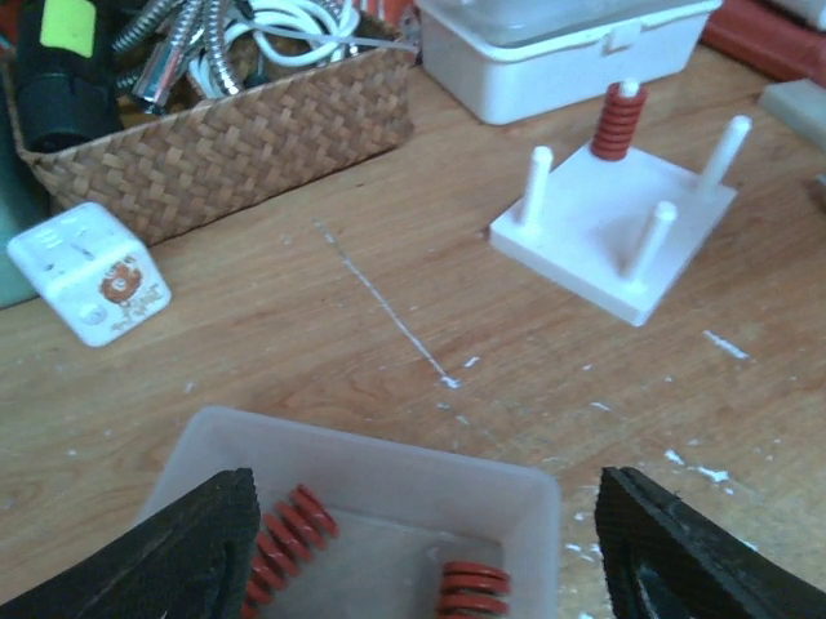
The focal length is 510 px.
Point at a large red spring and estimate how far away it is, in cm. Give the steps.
Location: (612, 141)
Opposite edges: (605, 160), (630, 84)
Size in the image = sqrt((630 - 605)**2 + (160 - 84)**2) = 80 px
Physical size ~ 5.7 cm
Distance from the camera = focal length * physical size / size in the image = 510 * 5.7 / 80 = 36.3 cm
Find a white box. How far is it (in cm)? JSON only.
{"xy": [506, 84], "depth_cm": 42.2}
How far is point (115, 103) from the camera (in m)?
0.32
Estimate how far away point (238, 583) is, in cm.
8.6
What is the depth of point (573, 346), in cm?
30.8
